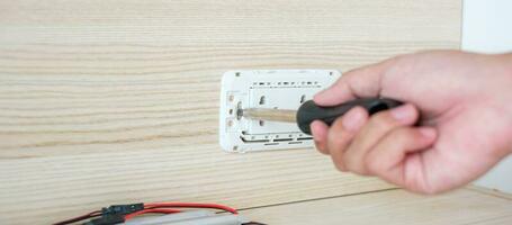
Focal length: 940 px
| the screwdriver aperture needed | 2.9 centimeters |
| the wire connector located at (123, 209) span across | 0.8 centimeters |
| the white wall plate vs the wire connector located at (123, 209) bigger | The white wall plate |
